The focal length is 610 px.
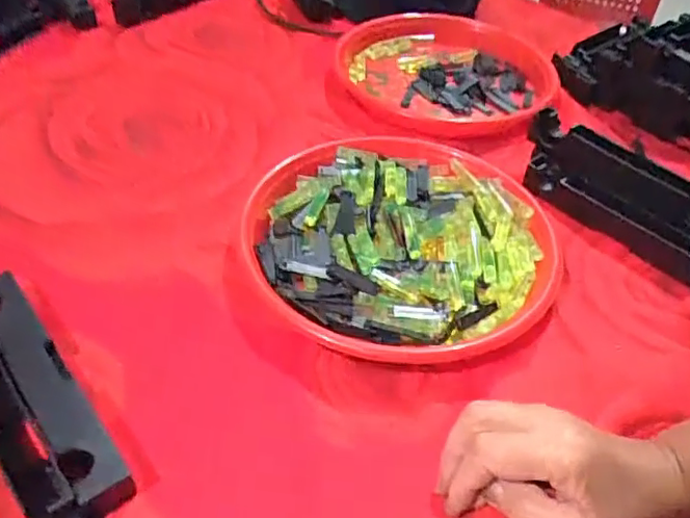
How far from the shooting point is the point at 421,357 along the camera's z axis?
405mm

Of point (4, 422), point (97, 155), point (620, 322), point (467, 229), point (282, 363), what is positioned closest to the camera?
point (4, 422)

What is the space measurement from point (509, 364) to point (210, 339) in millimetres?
213

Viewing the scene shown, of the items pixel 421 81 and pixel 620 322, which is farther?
pixel 421 81

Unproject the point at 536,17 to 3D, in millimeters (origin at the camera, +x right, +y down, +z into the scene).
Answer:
(300, -378, 947)

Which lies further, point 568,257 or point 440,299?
point 568,257

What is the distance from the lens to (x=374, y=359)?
406mm

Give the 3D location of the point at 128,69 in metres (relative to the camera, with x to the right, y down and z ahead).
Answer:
(-0.245, -0.214, 0.696)

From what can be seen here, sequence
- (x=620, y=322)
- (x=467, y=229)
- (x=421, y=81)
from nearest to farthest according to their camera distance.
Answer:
1. (x=620, y=322)
2. (x=467, y=229)
3. (x=421, y=81)

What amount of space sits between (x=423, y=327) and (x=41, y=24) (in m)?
0.661

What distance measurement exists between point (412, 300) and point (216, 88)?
34.6 centimetres

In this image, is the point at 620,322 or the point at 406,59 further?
the point at 406,59

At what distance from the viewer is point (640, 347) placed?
450mm

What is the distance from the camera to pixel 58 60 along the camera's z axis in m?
0.704

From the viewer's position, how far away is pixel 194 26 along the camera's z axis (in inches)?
29.74

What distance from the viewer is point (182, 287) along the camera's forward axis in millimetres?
476

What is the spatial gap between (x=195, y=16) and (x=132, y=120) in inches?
8.12

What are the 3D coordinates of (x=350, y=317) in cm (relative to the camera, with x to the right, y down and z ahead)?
(0.4, 4.2, 43.8)

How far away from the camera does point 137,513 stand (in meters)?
0.353

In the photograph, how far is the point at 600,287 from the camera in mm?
485

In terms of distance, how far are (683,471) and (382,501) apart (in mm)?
169

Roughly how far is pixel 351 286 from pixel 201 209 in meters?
0.162

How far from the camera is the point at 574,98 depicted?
68.9 cm
